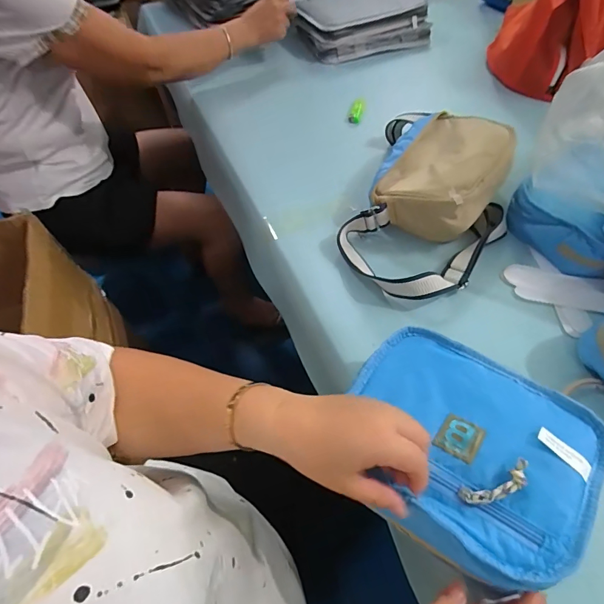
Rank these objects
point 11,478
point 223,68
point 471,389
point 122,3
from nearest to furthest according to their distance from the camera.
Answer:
1. point 11,478
2. point 471,389
3. point 223,68
4. point 122,3

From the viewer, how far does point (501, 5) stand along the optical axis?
3.427 ft

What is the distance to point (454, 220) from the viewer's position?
50.5 centimetres

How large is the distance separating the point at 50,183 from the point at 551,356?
971mm

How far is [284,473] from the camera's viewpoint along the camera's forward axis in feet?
1.791

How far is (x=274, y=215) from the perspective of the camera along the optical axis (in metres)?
0.685

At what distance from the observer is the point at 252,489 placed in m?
0.540

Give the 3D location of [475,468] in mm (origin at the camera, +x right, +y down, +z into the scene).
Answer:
(146, 141, 303)

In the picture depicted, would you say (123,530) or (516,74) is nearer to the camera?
(123,530)

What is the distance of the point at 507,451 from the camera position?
0.990 feet

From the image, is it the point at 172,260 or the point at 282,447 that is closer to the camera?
the point at 282,447

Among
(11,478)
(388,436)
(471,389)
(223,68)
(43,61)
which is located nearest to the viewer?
(11,478)

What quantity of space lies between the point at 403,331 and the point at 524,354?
163 mm

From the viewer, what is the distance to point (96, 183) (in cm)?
95.1

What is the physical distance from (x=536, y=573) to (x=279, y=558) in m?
0.272

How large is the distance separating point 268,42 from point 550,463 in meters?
0.975

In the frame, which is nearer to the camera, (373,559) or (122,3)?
(373,559)

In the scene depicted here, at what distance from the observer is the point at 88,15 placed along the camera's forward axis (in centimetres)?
71.6

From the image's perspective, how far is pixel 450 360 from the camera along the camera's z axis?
0.373 meters

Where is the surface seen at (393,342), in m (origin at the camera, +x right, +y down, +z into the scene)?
(0.097, 0.044, 0.394)

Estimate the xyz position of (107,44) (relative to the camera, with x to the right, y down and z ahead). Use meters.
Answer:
(-0.332, -0.445, 0.756)

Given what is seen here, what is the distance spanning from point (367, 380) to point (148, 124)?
117.6 cm

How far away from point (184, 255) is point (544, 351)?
89.2 centimetres
